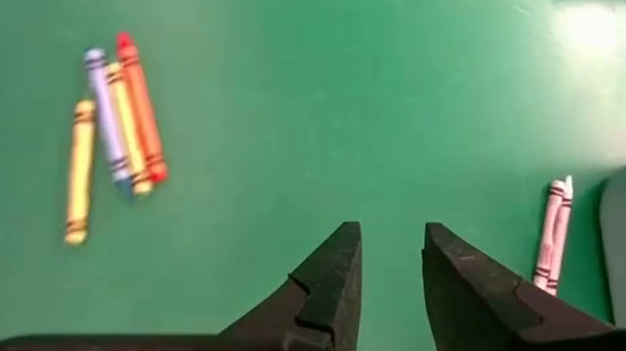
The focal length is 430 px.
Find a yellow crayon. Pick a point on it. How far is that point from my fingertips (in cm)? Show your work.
Where the fingertips would meet: pixel (399, 248), depth: about 10.9 cm
Yellow crayon: pixel (140, 177), depth: about 24.0 cm
Forward = object depth - fingertip depth = 24.0 - 10.9 = 13.1 cm
Right of the fingertips: about -13.2 cm
Down from the fingertips: about -1.7 cm
Straight-line distance = sqrt(forward^2 + right^2 + down^2) = sqrt(13.1^2 + (-13.2)^2 + (-1.7)^2) = 18.7 cm
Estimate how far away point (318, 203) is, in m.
0.272
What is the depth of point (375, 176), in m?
0.285
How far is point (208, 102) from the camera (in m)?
0.264
